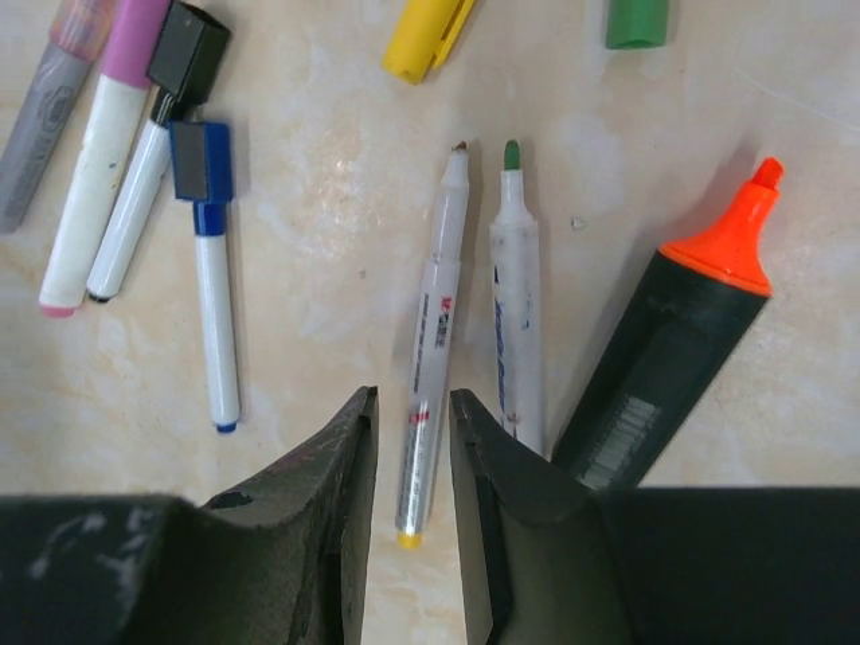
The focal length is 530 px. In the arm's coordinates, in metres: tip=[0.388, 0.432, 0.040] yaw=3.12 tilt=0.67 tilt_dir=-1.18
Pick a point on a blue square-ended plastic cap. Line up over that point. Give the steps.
Blue square-ended plastic cap: pixel (202, 157)
Where the gripper would land: (425, 387)
Offset right in the picture ≈ -0.064 m
Offset up in the picture ≈ 0.066 m
Picture right, in the arm's axes = (cos(yaw), sin(yaw)) = (cos(3.12), sin(3.12)) = (-1.000, 0.022)
Picture up, in the arm's axes = (-sin(yaw), cos(yaw)) = (-0.022, -1.000)
Move = offset right × picture right + offset up × picture up = -0.064 × (-1.000, 0.022) + 0.066 × (-0.022, -1.000) = (0.063, -0.067) m
Target = tip + move = (0.388, 0.432) + (0.063, -0.067) = (0.451, 0.365) m
Distance to move = √(0.063² + (-0.067)²) = 0.092 m
Lined up before the move (within 0.02 m)? 0.092 ≥ 0.02, so no
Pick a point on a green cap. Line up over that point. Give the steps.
Green cap: pixel (637, 23)
Where the gripper would land: (425, 387)
Offset right in the picture ≈ 0.049 m
Offset up in the picture ≈ 0.093 m
Picture right, in the arm's axes = (cos(yaw), sin(yaw)) = (cos(3.12), sin(3.12)) = (-1.000, 0.022)
Picture up, in the arm's axes = (-sin(yaw), cos(yaw)) = (-0.022, -1.000)
Move = offset right × picture right + offset up × picture up = 0.049 × (-1.000, 0.022) + 0.093 × (-0.022, -1.000) = (-0.051, -0.092) m
Target = tip + move = (0.388, 0.432) + (-0.051, -0.092) = (0.337, 0.340) m
Distance to move = √((-0.051)² + (-0.092)²) = 0.105 m
Lined up before the move (within 0.02 m)? 0.105 ≥ 0.02, so no
